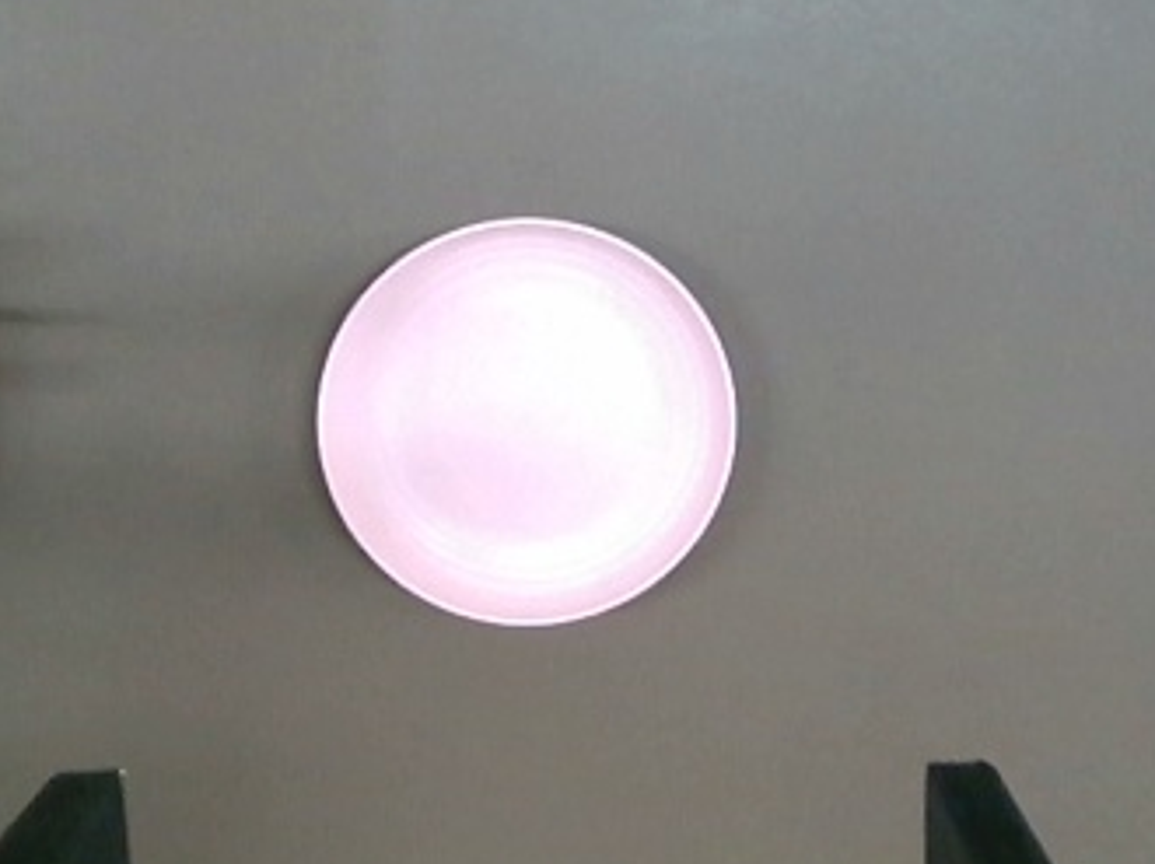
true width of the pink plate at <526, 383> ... 19.5 cm
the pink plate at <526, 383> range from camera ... 64.9 cm
